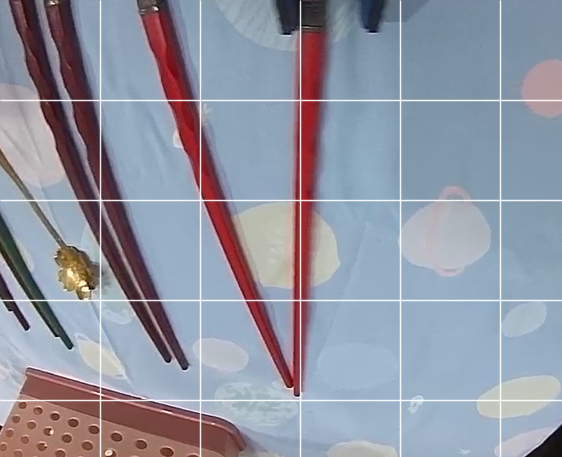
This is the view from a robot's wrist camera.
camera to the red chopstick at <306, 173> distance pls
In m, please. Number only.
0.153

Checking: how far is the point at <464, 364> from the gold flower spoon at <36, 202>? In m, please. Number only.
0.221

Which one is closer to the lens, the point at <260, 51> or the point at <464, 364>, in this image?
point at <260, 51>

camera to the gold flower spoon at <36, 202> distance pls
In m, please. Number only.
0.189

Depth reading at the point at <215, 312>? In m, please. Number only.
0.212

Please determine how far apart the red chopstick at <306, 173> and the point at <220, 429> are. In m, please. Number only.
0.221

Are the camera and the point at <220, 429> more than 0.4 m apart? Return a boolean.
False

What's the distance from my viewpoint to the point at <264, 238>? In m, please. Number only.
0.176

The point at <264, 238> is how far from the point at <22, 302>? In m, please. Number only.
0.177

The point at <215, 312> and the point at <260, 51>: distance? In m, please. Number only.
0.127

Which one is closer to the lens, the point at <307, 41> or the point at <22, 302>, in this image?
point at <307, 41>

